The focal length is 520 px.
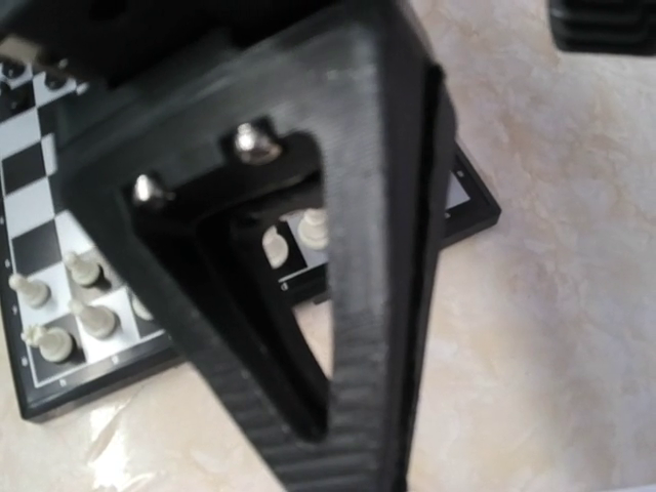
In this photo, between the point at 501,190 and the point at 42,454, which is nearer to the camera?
the point at 42,454

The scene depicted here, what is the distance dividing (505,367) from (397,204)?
0.215m

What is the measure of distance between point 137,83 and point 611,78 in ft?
1.175

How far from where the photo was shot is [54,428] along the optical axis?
257 mm

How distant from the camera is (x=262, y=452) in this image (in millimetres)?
85

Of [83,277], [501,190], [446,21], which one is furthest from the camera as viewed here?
[446,21]

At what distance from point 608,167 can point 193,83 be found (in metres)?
0.305

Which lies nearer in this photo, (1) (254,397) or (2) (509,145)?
(1) (254,397)

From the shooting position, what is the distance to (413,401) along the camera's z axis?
89 millimetres

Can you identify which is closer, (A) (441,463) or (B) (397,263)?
(B) (397,263)

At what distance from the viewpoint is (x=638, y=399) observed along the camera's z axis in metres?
0.244

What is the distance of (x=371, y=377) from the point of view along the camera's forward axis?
2.96 inches

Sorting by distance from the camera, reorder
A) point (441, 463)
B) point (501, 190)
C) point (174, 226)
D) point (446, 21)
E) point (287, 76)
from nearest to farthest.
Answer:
point (287, 76) < point (174, 226) < point (441, 463) < point (501, 190) < point (446, 21)

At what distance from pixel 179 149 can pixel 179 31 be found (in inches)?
0.67

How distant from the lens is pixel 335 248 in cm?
7.2

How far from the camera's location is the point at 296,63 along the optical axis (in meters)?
0.066

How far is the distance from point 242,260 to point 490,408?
0.190 meters

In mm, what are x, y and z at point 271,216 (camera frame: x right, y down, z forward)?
(-11, -6, 110)

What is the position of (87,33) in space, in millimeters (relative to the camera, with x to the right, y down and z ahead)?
(-32, -29, 65)

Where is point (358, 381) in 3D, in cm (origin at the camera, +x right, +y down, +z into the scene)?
(0.5, 2.0, 7.6)

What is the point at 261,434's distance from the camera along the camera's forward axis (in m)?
0.085

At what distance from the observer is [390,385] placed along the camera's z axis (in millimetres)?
76

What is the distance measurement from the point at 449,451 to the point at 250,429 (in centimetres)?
18.7
